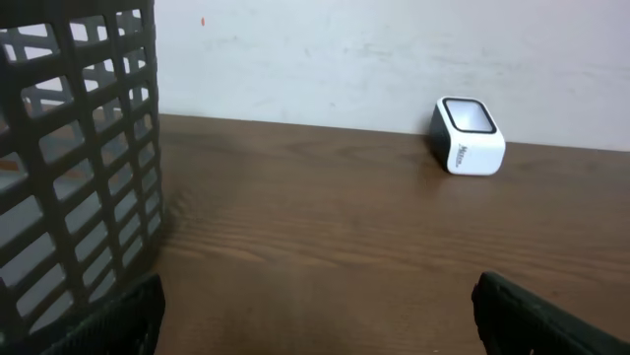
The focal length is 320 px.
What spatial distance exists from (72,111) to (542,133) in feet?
2.411

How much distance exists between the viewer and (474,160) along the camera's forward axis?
486 millimetres

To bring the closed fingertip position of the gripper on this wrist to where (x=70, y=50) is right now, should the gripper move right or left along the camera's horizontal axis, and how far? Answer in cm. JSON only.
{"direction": "left", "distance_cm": 12.2}

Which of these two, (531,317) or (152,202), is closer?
(531,317)

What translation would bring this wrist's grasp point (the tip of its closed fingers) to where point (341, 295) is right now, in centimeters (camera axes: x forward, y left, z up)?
(20.0, -2.2, -7.4)

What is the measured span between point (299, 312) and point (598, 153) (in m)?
0.682

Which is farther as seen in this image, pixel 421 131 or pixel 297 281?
pixel 421 131

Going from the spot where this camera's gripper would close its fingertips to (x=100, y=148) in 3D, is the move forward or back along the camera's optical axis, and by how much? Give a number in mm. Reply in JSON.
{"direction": "forward", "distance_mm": 95}

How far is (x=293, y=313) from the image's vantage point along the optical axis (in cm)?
27.6

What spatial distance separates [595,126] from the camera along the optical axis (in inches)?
24.22

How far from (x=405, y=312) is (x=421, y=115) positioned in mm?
419

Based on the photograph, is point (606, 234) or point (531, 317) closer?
point (531, 317)

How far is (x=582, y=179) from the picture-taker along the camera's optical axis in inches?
20.49

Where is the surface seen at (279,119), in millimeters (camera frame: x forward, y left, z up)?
(617, 76, 113)

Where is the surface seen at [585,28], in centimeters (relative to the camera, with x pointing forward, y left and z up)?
(52.5, -44.3, 25.0)

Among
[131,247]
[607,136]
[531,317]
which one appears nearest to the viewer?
[531,317]

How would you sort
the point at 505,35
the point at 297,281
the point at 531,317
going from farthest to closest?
the point at 505,35, the point at 297,281, the point at 531,317

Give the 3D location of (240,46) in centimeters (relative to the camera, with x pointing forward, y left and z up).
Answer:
(54.9, 13.4, 22.7)

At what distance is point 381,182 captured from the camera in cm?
46.5

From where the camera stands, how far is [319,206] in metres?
0.406

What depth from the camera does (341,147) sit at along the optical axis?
0.552 m

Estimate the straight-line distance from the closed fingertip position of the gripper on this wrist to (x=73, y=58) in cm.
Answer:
16.8

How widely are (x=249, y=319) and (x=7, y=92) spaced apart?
0.218m

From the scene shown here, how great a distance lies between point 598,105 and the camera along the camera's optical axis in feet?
1.945

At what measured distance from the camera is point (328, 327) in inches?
10.52

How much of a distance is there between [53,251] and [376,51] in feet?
1.706

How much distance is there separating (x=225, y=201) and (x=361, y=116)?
0.324m
